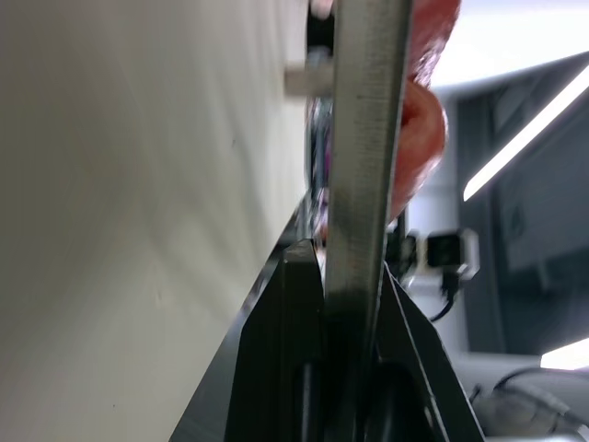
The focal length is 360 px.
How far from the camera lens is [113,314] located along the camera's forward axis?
97 millimetres

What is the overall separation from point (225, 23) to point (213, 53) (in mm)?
22

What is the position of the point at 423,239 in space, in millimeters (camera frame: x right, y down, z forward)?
(137, 19, 386)

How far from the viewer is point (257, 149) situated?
0.220m

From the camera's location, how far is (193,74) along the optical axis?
0.132 metres

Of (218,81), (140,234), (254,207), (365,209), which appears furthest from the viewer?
(254,207)

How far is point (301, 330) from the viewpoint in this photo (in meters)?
0.062

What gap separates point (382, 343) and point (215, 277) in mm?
117

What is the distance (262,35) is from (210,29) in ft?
0.262

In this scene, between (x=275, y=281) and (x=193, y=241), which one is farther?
(x=193, y=241)

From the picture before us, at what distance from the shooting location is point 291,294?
6.9 cm

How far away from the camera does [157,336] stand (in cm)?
11.9

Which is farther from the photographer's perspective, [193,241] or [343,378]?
[193,241]

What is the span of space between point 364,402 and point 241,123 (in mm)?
155

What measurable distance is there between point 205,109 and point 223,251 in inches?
2.62

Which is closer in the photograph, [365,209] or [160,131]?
[365,209]

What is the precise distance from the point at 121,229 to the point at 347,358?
7.0cm

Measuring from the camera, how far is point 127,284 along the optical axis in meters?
0.102

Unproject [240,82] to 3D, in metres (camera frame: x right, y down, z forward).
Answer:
(-0.027, -0.070, 0.182)

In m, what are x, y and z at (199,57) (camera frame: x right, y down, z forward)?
(-0.036, -0.062, 0.135)

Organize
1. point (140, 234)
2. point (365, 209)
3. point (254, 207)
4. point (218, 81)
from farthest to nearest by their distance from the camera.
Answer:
point (254, 207) > point (218, 81) > point (140, 234) > point (365, 209)

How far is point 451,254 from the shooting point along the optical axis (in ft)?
1.206

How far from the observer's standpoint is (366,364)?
61 mm
